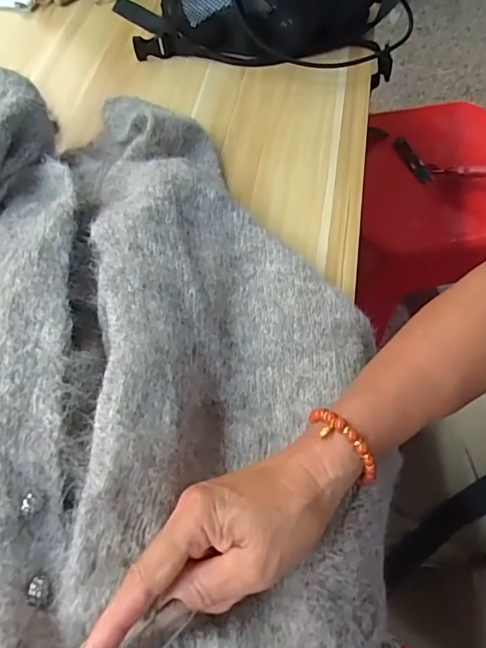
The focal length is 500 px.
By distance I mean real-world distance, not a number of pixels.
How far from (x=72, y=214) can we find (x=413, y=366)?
11.03 inches

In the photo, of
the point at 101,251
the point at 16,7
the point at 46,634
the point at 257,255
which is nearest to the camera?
the point at 46,634

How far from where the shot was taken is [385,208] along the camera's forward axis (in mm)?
721

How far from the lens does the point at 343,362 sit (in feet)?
1.338

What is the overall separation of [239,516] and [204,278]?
7.13 inches

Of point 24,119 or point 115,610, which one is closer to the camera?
point 115,610

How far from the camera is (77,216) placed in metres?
0.401

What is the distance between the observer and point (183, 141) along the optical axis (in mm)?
501

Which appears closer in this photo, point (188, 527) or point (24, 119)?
point (188, 527)

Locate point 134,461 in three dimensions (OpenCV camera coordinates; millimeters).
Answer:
(-64, 80, 323)

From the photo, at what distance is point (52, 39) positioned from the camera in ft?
2.172

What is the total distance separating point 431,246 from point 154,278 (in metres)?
0.492

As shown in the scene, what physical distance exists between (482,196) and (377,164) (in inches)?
6.77

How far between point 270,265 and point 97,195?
177 millimetres

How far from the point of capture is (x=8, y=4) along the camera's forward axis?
660mm

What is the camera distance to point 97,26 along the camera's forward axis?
64.5cm

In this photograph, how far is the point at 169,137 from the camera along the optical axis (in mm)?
481

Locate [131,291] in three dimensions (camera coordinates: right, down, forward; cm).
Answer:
(-7.9, -2.5, 36.8)

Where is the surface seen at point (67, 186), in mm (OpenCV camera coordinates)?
(-142, -114, 408)

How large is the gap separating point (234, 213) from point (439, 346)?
0.695ft

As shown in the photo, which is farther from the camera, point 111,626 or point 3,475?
point 3,475

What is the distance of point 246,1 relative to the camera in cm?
52.7

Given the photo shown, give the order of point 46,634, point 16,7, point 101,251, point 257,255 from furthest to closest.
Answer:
1. point 16,7
2. point 257,255
3. point 101,251
4. point 46,634
